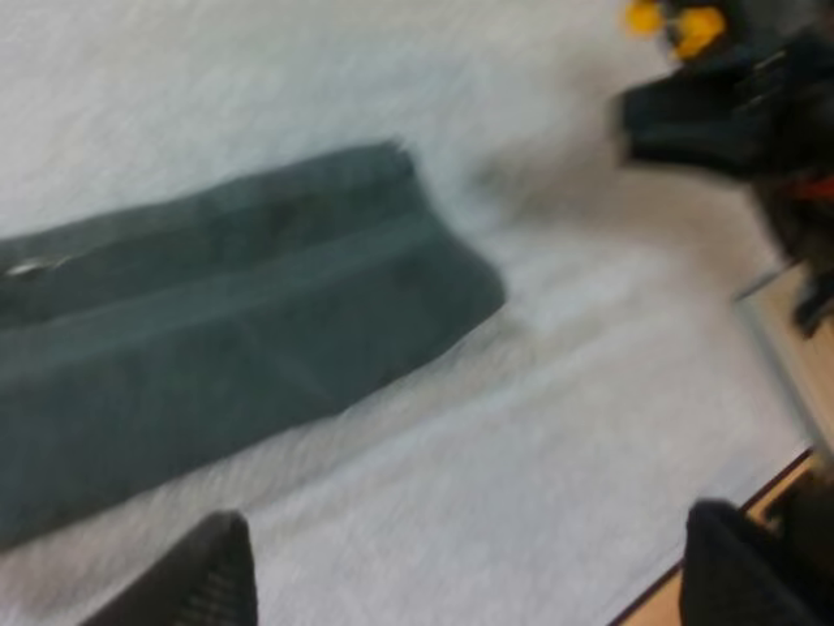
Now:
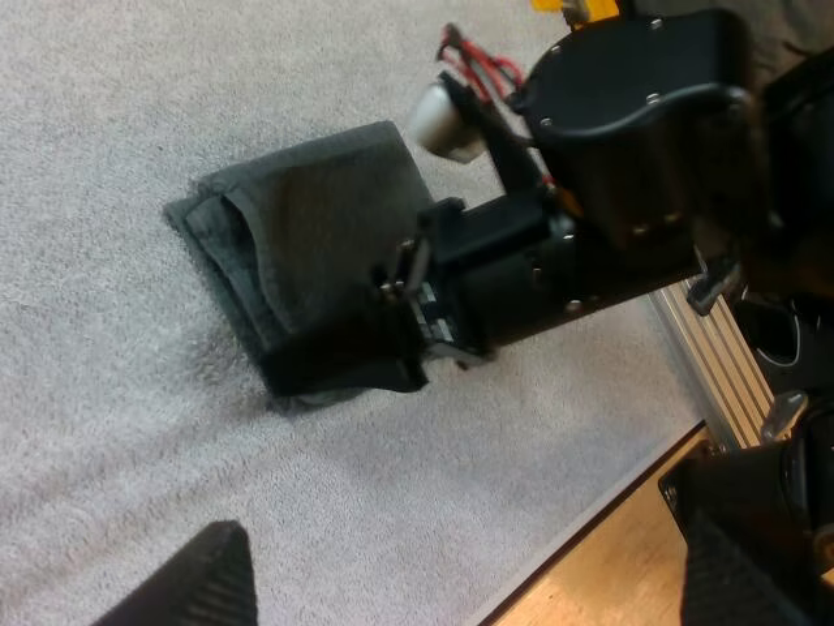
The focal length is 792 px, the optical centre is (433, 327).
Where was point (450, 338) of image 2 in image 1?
moved
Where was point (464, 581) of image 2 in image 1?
[562, 605]
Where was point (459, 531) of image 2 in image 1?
[556, 555]
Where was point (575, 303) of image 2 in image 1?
moved
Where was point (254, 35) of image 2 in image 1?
[352, 89]
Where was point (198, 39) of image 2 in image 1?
[302, 97]
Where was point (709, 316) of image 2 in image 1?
[817, 337]
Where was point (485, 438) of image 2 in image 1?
[580, 464]
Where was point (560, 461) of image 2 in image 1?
[659, 487]
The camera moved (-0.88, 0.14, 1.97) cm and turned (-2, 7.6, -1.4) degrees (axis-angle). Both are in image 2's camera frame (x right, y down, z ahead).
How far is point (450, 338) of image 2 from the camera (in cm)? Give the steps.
In image 1: it moved, so can't triangulate
Depth: about 30.8 cm
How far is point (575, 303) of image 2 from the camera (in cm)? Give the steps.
In image 1: it moved, so can't triangulate
Depth: about 30.6 cm
